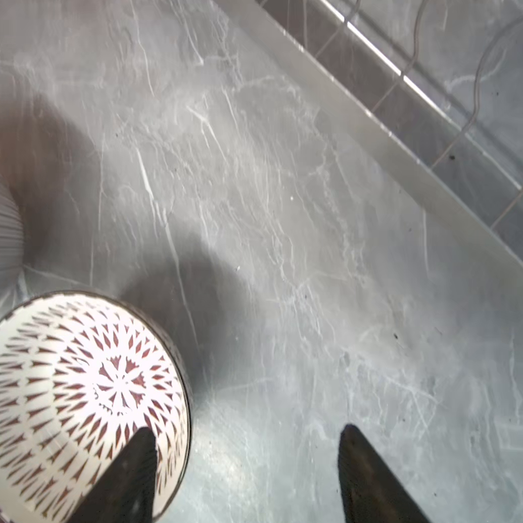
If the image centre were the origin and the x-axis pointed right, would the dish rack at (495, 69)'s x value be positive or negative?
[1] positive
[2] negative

1

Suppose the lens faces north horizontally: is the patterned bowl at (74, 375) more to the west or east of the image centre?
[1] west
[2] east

1

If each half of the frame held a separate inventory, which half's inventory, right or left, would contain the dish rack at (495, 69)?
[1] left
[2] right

2

